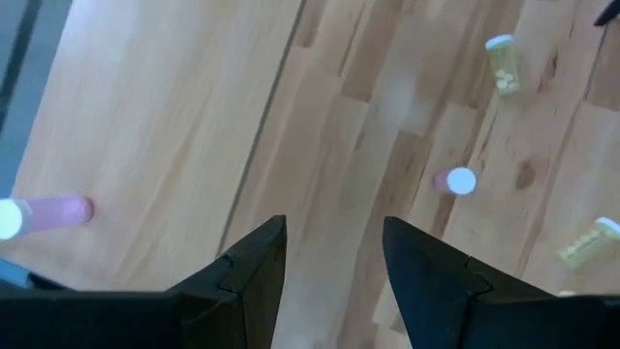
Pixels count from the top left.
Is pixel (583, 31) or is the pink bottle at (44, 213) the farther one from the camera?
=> Pixel (583, 31).
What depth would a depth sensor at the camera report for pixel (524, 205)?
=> 355 mm.
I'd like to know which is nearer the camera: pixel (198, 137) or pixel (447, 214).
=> Pixel (198, 137).
